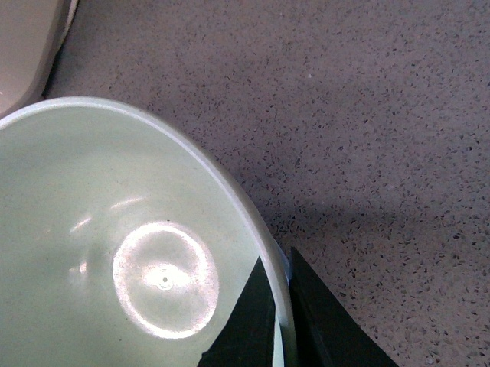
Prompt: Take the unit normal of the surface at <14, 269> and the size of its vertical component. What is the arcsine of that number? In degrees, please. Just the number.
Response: 28

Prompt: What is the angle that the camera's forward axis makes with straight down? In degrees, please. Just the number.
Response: 23

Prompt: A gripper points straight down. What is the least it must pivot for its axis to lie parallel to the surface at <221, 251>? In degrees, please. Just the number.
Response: 47

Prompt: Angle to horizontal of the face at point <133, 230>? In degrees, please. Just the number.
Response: 31

